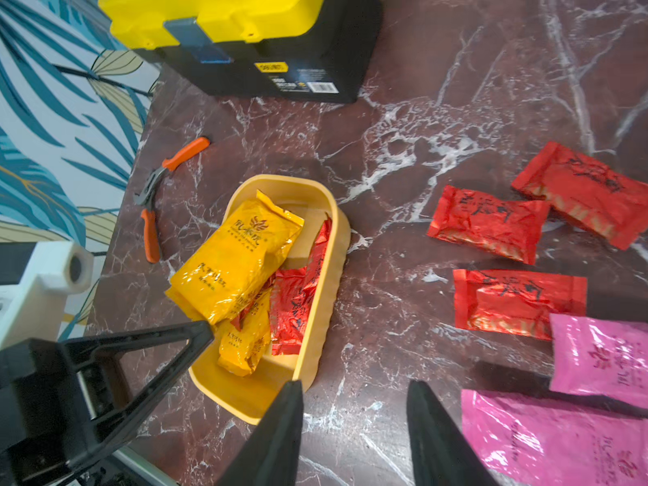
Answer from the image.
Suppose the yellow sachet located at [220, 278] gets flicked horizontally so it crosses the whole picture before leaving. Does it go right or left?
Right.
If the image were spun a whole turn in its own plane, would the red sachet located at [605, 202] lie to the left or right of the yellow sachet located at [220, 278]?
Right.
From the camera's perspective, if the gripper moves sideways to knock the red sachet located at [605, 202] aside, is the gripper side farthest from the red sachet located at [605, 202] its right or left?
Left.
